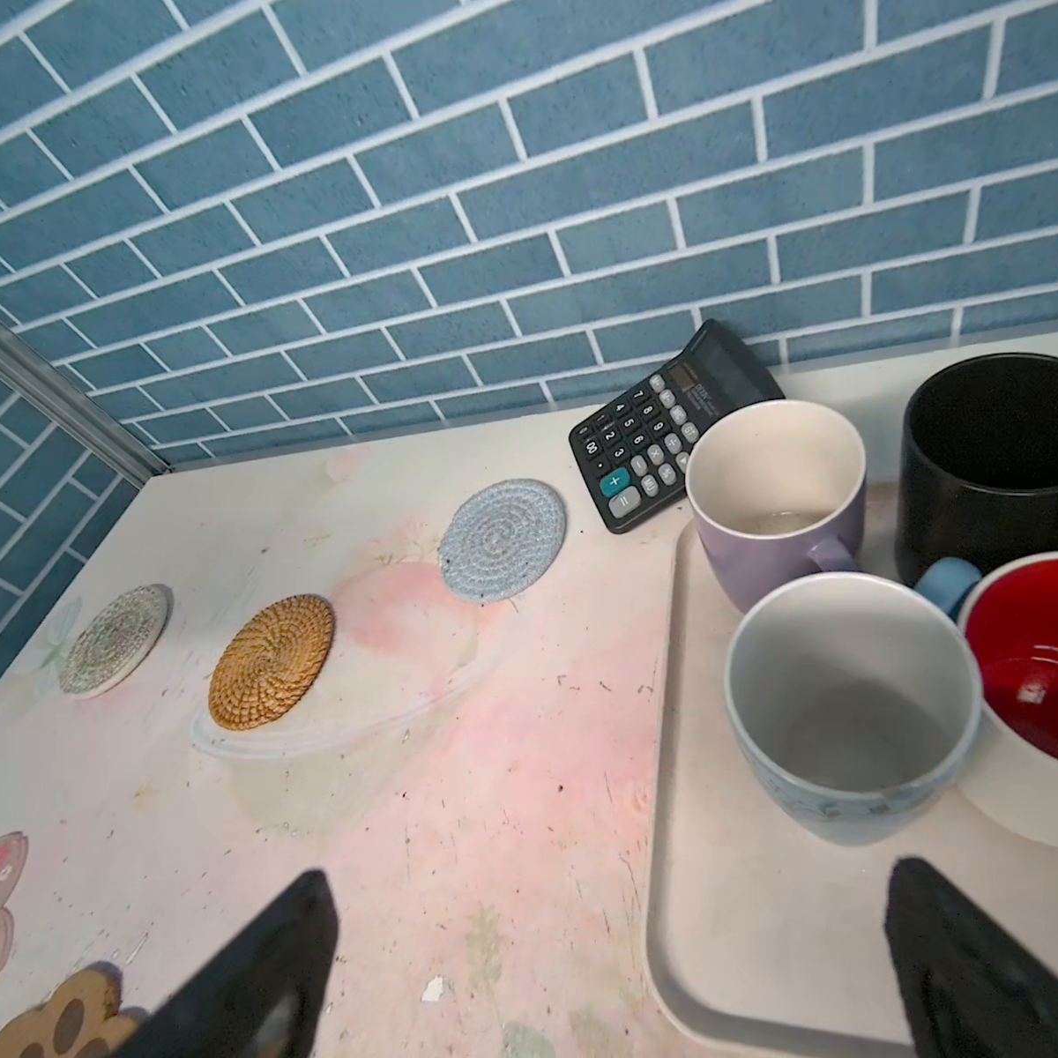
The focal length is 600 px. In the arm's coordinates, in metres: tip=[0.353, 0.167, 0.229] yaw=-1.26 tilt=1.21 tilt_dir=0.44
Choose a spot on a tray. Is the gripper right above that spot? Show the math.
Tray: at (769, 953)
Where the gripper would land: (771, 1023)
Gap right in the image ~ 0.003 m
Gap up in the image ~ 0.023 m
Image right, in the arm's axes = (cos(yaw), sin(yaw)) = (cos(-1.26), sin(-1.26)) = (0.306, -0.952)
Image up, in the arm's axes = (-sin(yaw), cos(yaw)) = (0.952, 0.306)
Move = gap right * image right + gap up * image up = 0.003 * (0.306, -0.952) + 0.023 * (0.952, 0.306) = (0.023, 0.004) m
Goal = tip + move = (0.353, 0.167) + (0.023, 0.004) = (0.376, 0.171) m
Distance to move = sqrt(0.023**2 + 0.004**2) = 0.023 m
Lined up (within 0.02 m)? 0.023 >= 0.02, so no
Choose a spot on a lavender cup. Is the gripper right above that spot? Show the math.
Lavender cup: at (775, 479)
Where the gripper would land: (771, 1023)
Gap right in the image ~ 0.055 m
Gap up in the image ~ 0.240 m
Image right, in the arm's axes = (cos(yaw), sin(yaw)) = (cos(-1.26), sin(-1.26)) = (0.306, -0.952)
Image up, in the arm's axes = (-sin(yaw), cos(yaw)) = (0.952, 0.306)
Move = gap right * image right + gap up * image up = 0.055 * (0.306, -0.952) + 0.240 * (0.952, 0.306) = (0.245, 0.021) m
Goal = tip + move = (0.353, 0.167) + (0.245, 0.021) = (0.598, 0.188) m
Distance to move = sqrt(0.245**2 + 0.021**2) = 0.246 m
Lined up (within 0.02 m)? 0.246 >= 0.02, so no
